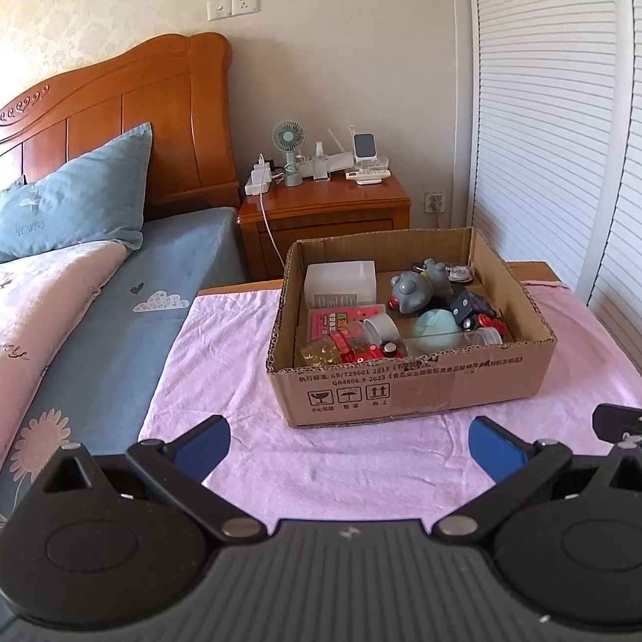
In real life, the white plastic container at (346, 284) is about 82 mm long.
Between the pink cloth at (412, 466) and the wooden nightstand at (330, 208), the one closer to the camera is the pink cloth.
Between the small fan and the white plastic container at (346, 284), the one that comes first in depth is the white plastic container.
